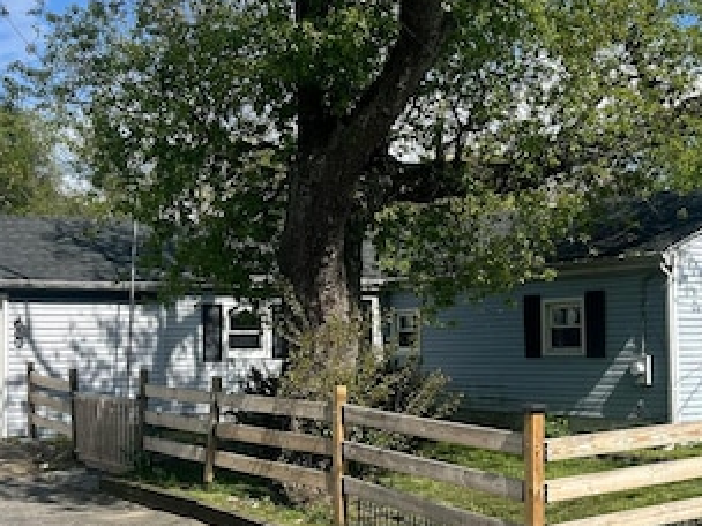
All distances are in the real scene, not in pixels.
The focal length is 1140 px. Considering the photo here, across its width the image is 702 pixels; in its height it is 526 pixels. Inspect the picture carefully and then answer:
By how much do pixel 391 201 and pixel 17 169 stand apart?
33.7 metres

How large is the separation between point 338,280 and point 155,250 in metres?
4.70

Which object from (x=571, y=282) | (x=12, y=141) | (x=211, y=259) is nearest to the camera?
(x=211, y=259)

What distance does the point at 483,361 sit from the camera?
65.6ft

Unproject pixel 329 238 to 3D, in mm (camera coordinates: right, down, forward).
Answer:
(-223, -246, 11657)

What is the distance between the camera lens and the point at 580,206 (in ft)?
44.9

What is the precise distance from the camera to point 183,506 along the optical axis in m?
10.8

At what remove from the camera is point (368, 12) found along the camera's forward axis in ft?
36.8

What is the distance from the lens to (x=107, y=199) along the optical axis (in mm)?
15310

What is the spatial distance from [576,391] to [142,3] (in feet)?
29.4

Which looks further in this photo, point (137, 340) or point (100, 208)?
point (137, 340)

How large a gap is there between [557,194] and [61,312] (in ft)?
29.6

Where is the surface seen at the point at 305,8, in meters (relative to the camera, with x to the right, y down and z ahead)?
(-0.47, -2.66, 11.97)

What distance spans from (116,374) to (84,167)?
5.60 m

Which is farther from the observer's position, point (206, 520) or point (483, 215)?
point (483, 215)

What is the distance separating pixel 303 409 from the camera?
9.85m

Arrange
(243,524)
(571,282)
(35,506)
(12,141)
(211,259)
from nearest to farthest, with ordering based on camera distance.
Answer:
(243,524) → (35,506) → (211,259) → (571,282) → (12,141)

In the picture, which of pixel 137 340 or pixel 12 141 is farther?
pixel 12 141

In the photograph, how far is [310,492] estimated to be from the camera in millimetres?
10383

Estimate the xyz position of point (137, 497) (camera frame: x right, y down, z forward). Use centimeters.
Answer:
(-221, 243, 1175)

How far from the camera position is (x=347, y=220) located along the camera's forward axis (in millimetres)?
12168

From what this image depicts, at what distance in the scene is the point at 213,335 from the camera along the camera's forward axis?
2049 centimetres

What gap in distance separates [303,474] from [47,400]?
27.2 ft
